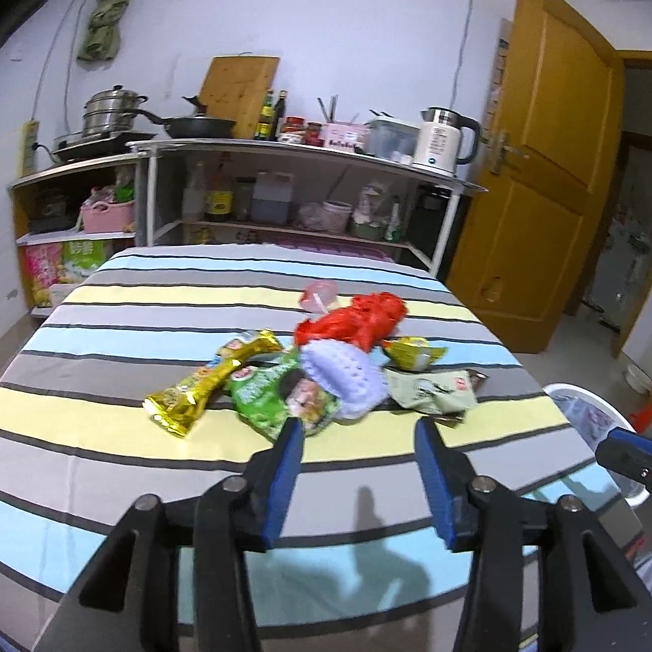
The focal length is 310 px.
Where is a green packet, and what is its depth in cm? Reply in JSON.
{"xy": [271, 394], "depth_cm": 20.3}
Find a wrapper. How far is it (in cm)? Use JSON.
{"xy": [176, 406], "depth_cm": 17.4}
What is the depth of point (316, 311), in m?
0.335
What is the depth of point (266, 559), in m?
0.125
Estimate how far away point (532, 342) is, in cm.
150.5
